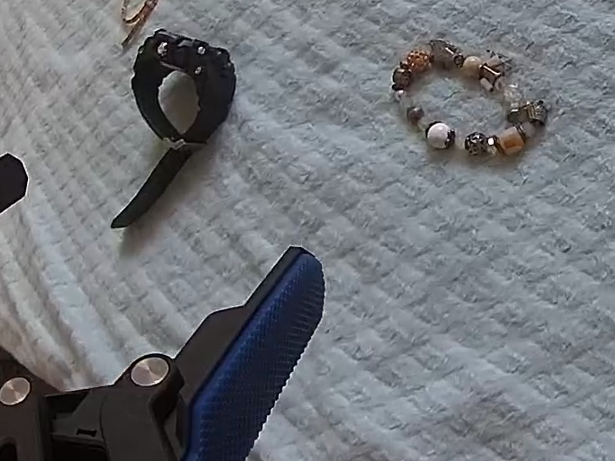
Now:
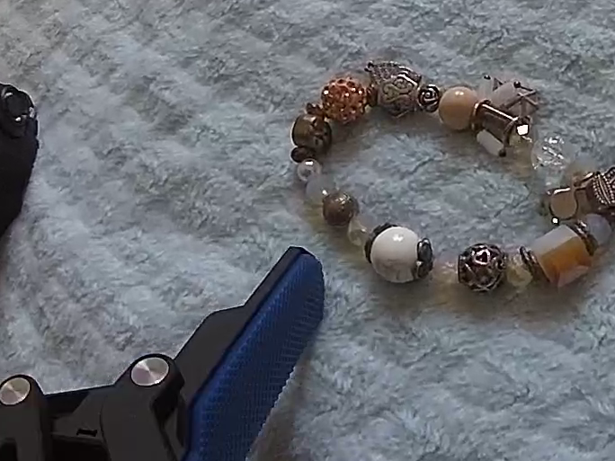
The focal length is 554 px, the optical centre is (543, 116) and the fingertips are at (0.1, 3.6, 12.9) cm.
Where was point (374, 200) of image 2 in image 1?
[431, 109]
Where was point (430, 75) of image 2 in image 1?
[460, 47]
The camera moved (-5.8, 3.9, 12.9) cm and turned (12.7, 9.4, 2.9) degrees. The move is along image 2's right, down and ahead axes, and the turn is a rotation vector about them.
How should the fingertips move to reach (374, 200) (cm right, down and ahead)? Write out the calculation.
In image 1: (431, 109)
Lens distortion: too large to triangulate
Depth ≈ 11.9 cm
Right of the camera ≈ -3.8 cm
Down from the camera ≈ 1.9 cm
From the fingertips = (right, down, depth) - fingertips = (-3.8, 1.9, 11.9) - (0.1, 3.6, 12.9) = (-3.9, -1.7, -1.0) cm
Is that point where the fingertips would close? no
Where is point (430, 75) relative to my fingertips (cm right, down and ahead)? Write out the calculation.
In image 1: (460, 47)
Lens distortion: small
With the camera's turn undone = (460, 47) rotated by (-12.7, -9.4, -2.9) degrees = (363, 177)
Shift in y = 177 - 75 = 102 px
Pixels from centre = 177 - 116 = 61 px
Depth = (focal length · move down - pixels from centre · move ahead) / shift = (554 · 3.9 - 61 · 12.9) / 102 = (2160.6 - 786.9) / 102 = 1373.7 / 102 = 13.5 cm
Right of the camera = (x - centre x) · depth / focal length = (430 - 543) · 13.5 / 554 = -2.8 cm
Down from the camera = (y - centre y) · depth / focal length = (75 - 116) · 13.5 / 554 = -1.0 cm
From the fingertips = (right, down, depth) - fingertips = (-2.8, -1.0, 13.5) - (0.1, 3.6, 12.9) = (-2.9, -4.6, 0.6) cm
Is that point where the fingertips would close? no
